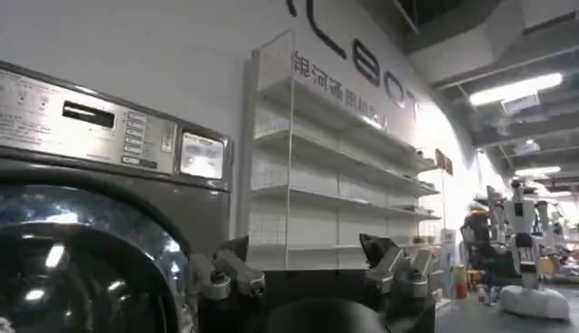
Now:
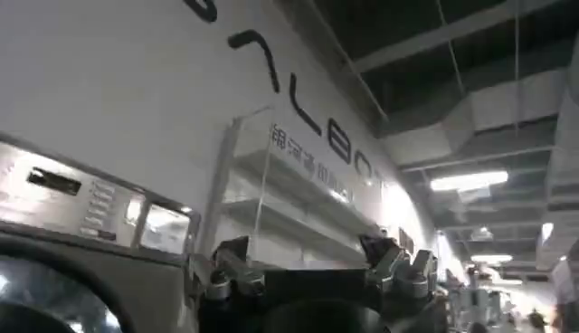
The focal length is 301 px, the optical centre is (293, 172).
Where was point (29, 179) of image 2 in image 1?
[65, 113]
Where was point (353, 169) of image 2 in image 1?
[383, 92]
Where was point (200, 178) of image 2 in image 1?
[228, 117]
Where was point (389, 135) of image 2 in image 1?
[421, 49]
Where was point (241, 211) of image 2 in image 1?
[272, 145]
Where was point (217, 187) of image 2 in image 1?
[246, 123]
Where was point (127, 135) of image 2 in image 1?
[150, 81]
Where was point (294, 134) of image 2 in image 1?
[317, 60]
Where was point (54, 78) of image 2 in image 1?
[68, 30]
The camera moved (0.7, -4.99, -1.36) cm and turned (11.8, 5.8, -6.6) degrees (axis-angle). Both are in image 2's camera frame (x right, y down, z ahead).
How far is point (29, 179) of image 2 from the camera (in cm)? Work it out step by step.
Match in image 1: (65, 113)
Lens distortion: small
With the camera's turn undone = (65, 113) rotated by (-11.8, -5.8, 6.6) degrees = (26, 144)
Shift in y = 144 - 179 = -35 px
Pixels from centre = 144 - 172 = -28 px
Depth = (focal length × move down - pixels from centre × move ahead) / shift = (301 × (-4.99) - (-28) × (-1.36)) / (-35) = (-1501.99 - 38.08) / (-35) = -1540.07 / (-35) = 44.0 cm
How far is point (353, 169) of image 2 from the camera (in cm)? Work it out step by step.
Match in image 1: (383, 92)
Lens distortion: small
With the camera's turn undone = (383, 92) rotated by (-11.8, -5.8, 6.6) degrees = (353, 165)
Shift in y = 165 - 169 = -4 px, too small to triangulate
Estimated depth ≈ 387.8 cm
